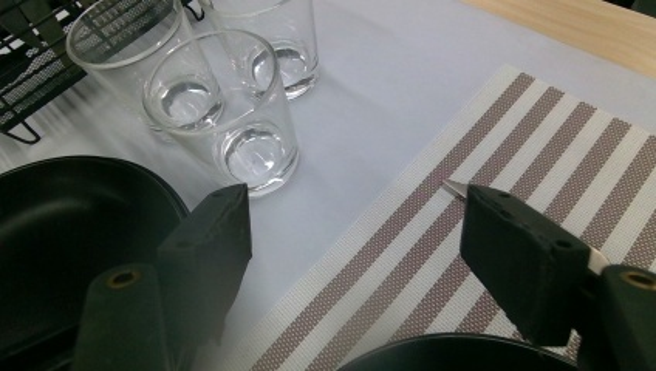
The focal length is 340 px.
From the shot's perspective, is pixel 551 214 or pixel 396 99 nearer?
pixel 551 214

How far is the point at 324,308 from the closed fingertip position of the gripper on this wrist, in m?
0.106

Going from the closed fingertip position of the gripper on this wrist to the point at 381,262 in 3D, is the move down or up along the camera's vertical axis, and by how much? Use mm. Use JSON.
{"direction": "down", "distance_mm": 40}

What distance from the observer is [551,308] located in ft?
0.227

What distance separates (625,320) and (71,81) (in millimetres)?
354

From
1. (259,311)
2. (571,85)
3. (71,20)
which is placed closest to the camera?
(259,311)

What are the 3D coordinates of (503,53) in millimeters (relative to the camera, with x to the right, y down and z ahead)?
(141, -105, 266)

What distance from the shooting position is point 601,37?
0.945 ft

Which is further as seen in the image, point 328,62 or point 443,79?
point 328,62

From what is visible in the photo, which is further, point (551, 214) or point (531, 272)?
point (551, 214)

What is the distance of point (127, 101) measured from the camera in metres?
0.220

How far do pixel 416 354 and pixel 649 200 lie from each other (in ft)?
0.564

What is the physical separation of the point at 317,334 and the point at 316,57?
0.204 meters

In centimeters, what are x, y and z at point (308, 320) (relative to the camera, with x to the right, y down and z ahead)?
(-1.1, 7.8, 19.2)

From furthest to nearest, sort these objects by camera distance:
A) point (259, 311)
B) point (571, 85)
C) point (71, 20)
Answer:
point (71, 20)
point (571, 85)
point (259, 311)

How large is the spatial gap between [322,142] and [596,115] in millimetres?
191

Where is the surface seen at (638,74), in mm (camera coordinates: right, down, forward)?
(225, -79, 242)

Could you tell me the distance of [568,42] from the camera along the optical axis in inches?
11.41

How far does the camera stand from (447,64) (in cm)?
26.8

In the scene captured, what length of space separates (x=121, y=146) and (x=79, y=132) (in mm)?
48

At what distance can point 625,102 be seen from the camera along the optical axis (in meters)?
0.232

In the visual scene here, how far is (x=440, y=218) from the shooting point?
0.691ft

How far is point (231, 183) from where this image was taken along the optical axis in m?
0.219

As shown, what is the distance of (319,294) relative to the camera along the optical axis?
19.9cm

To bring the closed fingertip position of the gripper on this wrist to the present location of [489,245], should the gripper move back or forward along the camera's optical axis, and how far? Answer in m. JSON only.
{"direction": "back", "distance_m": 0.026}

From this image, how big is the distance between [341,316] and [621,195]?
185 mm

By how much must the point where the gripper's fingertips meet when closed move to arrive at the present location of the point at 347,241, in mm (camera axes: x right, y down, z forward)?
(4, 30, 99)
